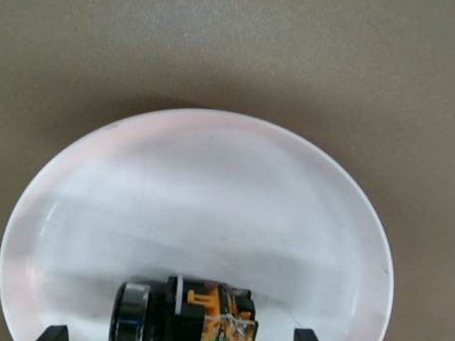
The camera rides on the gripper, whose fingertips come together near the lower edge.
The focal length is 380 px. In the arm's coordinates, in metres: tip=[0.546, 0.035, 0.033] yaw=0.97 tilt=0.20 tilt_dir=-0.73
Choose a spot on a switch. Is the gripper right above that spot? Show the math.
Switch: at (186, 326)
Going straight down, the gripper lands at: (185, 326)
Gap right in the image ≈ 0.000 m
Gap up in the image ≈ 0.000 m
Image right, in the arm's axes = (cos(yaw), sin(yaw)) = (cos(0.97), sin(0.97)) = (0.565, 0.825)
Image up, in the arm's axes = (-sin(yaw), cos(yaw)) = (-0.825, 0.565)
Move = gap right · image right + gap up · image up = 0.000 · (0.565, 0.825) + 0.000 · (-0.825, 0.565) = (0.000, 0.000) m
New position = tip + move = (0.546, 0.035) + (0.000, 0.000) = (0.546, 0.035) m
Length of the move = √(0.000² + 0.000²) = 0.000 m
Lined up (within 0.02 m)? 0.000 < 0.02, so yes
